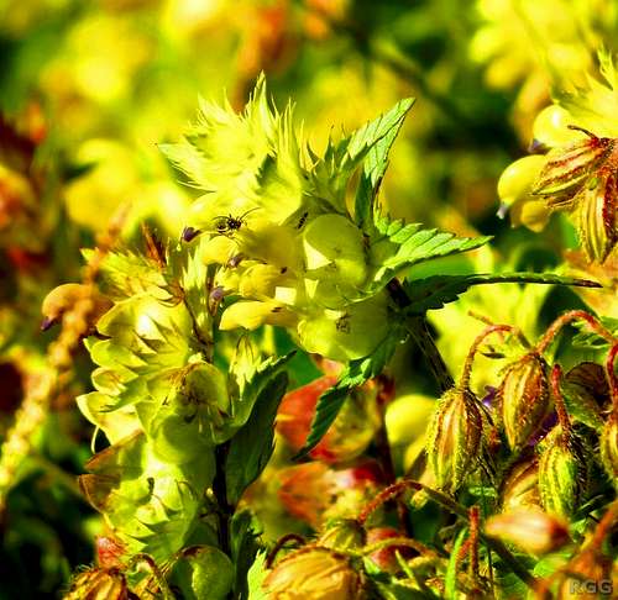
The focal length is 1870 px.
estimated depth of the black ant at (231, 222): 27 centimeters.
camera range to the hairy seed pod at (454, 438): 26 centimeters.
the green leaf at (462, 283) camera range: 27 centimeters.
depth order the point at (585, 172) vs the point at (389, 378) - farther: The point at (389, 378).
